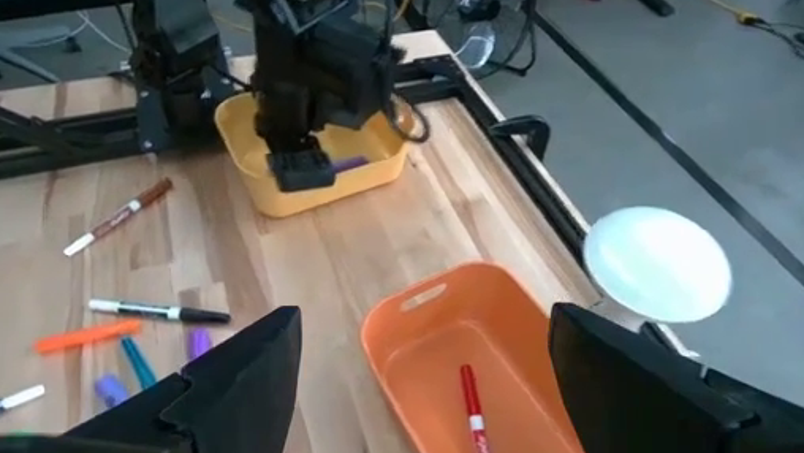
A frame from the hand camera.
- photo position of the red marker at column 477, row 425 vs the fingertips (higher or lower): Lower.
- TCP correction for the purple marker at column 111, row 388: 242 mm left, 217 mm down.
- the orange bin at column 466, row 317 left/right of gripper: Right.
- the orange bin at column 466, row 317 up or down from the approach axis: Down.
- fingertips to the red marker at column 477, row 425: 349 mm.
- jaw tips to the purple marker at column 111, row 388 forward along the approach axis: 262 mm.
